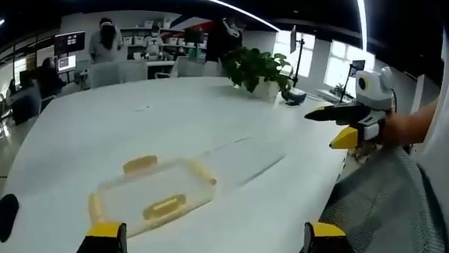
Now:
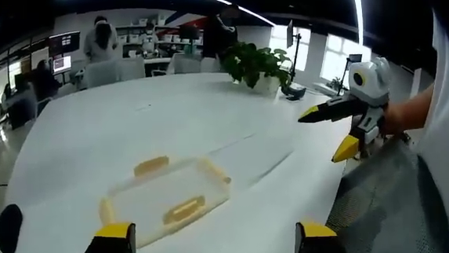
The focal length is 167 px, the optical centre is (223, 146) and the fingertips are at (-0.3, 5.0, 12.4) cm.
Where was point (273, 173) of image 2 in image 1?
[262, 176]
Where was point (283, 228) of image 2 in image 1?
[270, 230]
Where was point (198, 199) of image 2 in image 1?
[178, 197]
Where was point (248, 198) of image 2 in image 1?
[233, 200]
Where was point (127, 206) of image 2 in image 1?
[114, 201]
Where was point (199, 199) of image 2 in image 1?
[179, 198]
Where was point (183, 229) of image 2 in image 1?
[165, 226]
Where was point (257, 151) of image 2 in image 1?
[248, 154]
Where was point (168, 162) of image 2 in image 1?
[156, 161]
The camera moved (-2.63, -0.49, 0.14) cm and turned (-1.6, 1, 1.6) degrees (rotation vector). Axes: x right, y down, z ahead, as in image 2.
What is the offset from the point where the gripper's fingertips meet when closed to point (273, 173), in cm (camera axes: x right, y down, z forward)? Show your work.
Match in image 1: (262, 176)
Lens distortion: too large to triangulate
Estimated depth ≈ 30.5 cm
Right of the camera ≈ 9.5 cm
Down from the camera ≈ 5.1 cm
From the fingertips = (right, down, depth) − fingertips = (9.5, 5.1, 30.5) − (-0.3, 5.0, 12.4) = (9.8, 0.1, 18.1) cm
Is that point where the fingertips would close? no
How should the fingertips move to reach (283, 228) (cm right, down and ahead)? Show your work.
Match in image 1: (270, 230)
Lens distortion: too large to triangulate
Estimated depth ≈ 20.2 cm
Right of the camera ≈ 8.4 cm
Down from the camera ≈ 11.4 cm
From the fingertips = (right, down, depth) − fingertips = (8.4, 11.4, 20.2) − (-0.3, 5.0, 12.4) = (8.7, 6.4, 7.8) cm
Is that point where the fingertips would close? no
